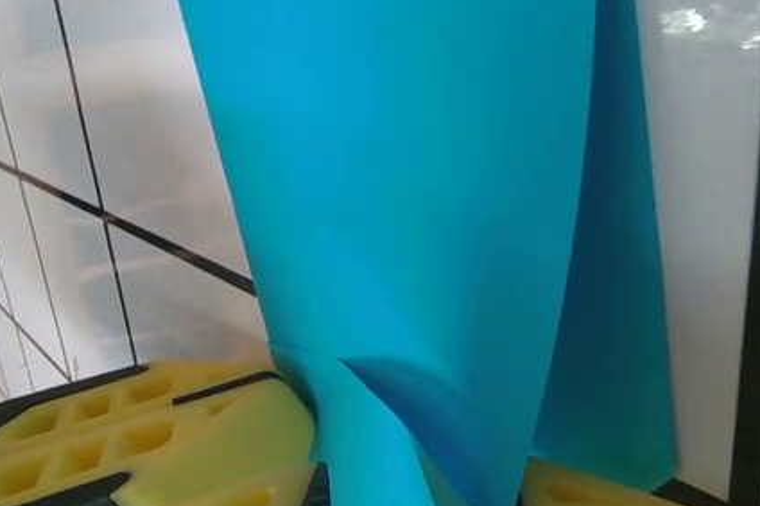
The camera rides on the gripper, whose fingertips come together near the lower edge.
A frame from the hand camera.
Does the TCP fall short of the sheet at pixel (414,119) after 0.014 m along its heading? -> yes
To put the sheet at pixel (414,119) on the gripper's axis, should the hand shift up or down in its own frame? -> up
